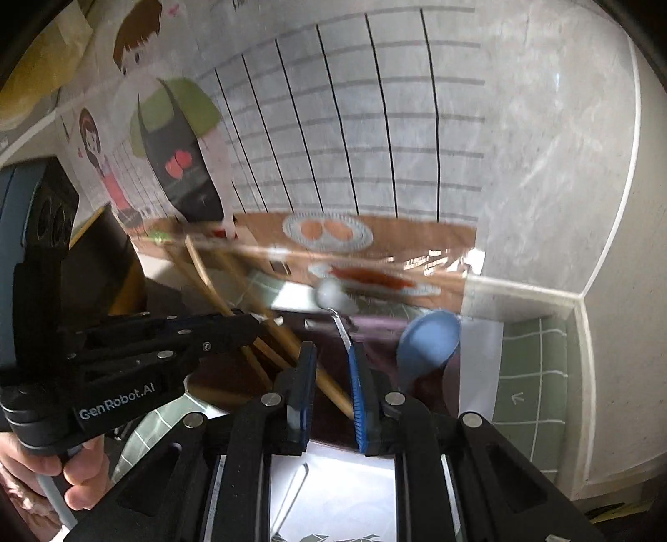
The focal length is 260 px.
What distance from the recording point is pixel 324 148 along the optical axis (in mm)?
214

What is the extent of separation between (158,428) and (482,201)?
0.429 meters

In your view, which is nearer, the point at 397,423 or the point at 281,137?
the point at 397,423

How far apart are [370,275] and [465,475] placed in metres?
0.255

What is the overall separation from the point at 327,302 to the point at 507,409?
0.825 feet

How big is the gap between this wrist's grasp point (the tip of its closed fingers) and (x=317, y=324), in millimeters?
63

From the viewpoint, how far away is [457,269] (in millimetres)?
243

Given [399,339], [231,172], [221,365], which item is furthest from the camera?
[231,172]

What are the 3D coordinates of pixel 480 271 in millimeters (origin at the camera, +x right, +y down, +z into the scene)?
(153, -12, 235)

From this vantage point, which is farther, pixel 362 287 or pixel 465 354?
pixel 362 287

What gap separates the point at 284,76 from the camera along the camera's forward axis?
169 millimetres

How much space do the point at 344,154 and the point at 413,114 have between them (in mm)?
75

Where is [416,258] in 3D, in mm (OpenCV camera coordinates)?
(89, -26, 260)

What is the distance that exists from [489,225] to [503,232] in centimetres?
1.6

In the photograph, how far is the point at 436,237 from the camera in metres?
0.234

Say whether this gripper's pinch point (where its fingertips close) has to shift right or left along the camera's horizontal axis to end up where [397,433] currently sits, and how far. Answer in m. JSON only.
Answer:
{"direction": "right", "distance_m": 0.019}

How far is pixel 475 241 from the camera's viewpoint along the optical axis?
0.709 ft

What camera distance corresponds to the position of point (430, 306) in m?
0.286

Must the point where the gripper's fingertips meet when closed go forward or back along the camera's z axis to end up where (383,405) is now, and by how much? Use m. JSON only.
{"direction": "back", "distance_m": 0.052}

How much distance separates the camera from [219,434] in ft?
0.215

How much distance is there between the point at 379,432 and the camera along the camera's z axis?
6.9 centimetres

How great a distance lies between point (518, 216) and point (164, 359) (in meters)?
0.262

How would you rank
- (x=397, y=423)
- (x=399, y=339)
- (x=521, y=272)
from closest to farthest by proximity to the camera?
(x=397, y=423)
(x=399, y=339)
(x=521, y=272)

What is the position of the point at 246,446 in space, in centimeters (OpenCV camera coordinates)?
(-2.4, 4.5, 5.7)

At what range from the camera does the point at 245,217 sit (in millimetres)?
333

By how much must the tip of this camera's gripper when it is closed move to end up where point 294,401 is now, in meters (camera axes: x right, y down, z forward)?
(-0.014, 0.003, -0.050)

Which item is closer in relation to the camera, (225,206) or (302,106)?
(302,106)
